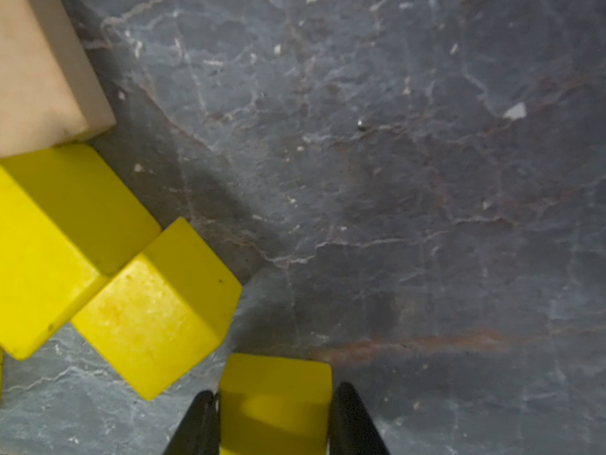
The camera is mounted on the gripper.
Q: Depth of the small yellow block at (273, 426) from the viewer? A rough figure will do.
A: 4 in
